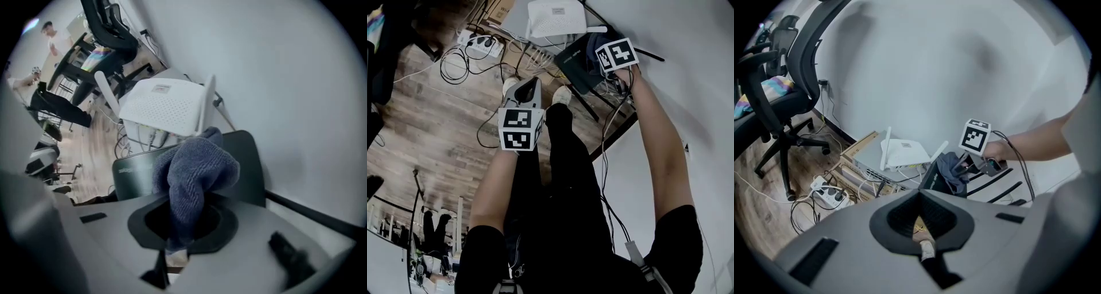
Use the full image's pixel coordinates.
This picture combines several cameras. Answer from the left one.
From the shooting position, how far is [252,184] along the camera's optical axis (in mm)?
99

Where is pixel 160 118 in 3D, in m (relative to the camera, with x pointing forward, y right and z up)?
(0.148, -0.044, 0.052)

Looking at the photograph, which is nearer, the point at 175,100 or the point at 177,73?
the point at 175,100

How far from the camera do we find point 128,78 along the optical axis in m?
0.59

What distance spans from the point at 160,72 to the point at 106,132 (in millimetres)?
855

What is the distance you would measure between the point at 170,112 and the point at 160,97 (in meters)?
0.04

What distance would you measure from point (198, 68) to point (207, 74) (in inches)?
1.86

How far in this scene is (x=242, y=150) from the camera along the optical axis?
108 mm

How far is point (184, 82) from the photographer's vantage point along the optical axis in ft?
0.51

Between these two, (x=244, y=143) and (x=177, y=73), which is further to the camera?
(x=177, y=73)

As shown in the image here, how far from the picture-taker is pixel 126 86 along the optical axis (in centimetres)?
58.1

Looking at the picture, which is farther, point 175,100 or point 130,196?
point 175,100

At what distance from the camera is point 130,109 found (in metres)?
0.16

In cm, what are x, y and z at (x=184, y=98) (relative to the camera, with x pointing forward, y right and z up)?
(14.7, -0.2, 8.8)

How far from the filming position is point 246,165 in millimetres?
104

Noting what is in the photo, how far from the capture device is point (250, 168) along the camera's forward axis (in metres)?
0.10

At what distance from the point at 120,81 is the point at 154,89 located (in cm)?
75.5

